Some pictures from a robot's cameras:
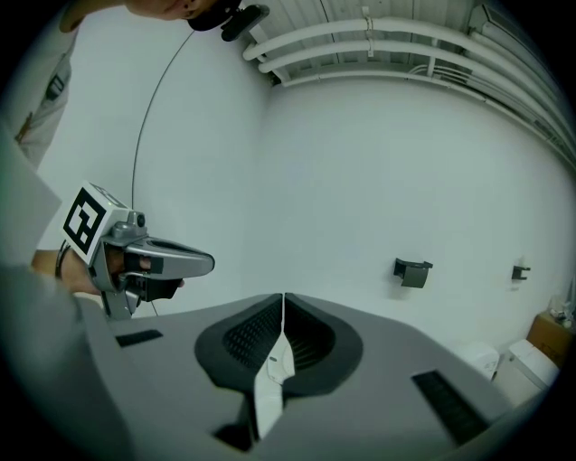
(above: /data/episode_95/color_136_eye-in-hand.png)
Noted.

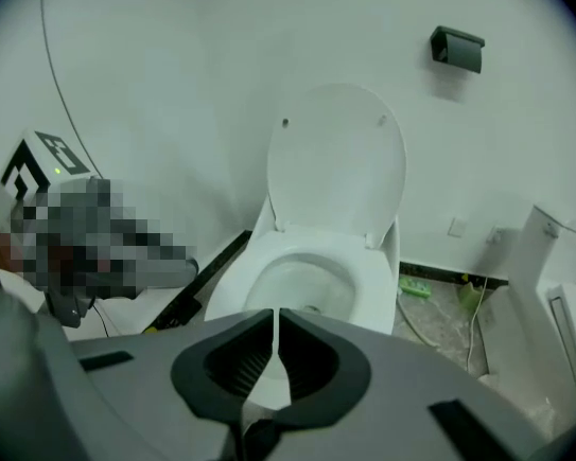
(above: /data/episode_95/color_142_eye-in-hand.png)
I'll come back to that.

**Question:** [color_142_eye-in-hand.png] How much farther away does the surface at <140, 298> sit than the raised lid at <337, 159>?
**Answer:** 13.1 cm

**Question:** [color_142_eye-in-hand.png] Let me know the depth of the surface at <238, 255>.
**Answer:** 108.2 cm

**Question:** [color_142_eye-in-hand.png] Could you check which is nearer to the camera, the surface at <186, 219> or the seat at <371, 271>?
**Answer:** the seat at <371, 271>

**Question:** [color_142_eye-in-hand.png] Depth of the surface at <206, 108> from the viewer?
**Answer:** 66.7 cm

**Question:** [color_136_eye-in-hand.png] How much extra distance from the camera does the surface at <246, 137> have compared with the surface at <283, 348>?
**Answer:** 35.2 cm

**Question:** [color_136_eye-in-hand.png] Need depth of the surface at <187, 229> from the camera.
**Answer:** 60.4 cm

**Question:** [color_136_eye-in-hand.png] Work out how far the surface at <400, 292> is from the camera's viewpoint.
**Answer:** 60.3 cm

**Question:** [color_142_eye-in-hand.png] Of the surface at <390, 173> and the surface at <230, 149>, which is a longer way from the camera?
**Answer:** the surface at <230, 149>

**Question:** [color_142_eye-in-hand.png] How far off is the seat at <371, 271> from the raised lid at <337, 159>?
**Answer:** 28.9 cm

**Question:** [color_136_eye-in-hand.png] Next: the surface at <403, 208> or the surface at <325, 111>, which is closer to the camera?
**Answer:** the surface at <403, 208>

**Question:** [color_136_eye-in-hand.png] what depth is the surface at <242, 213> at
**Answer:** 97.0 cm

